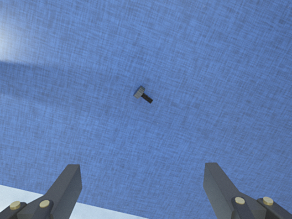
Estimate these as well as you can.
What is the current distance between the fingertips and the bolt located at x=143, y=95? A rough figure will do. -> 22cm
